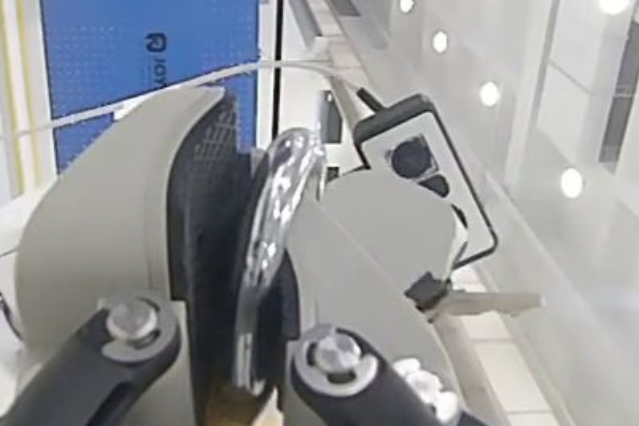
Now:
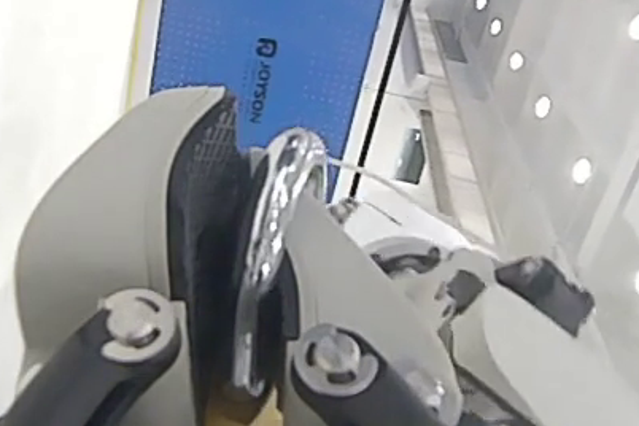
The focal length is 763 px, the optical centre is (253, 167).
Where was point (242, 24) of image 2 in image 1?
[128, 24]
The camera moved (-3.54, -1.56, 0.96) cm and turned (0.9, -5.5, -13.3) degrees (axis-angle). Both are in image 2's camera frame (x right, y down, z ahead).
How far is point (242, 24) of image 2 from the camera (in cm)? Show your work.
Match in image 1: (128, 24)
Lens distortion: small
Without the rotation = (128, 24) rotated by (-0.9, 5.5, 13.3) degrees = (236, 21)
Parallax in x = 236 - 242 = -6 px, too small to triangulate
Depth by eye ≈ 350.1 cm
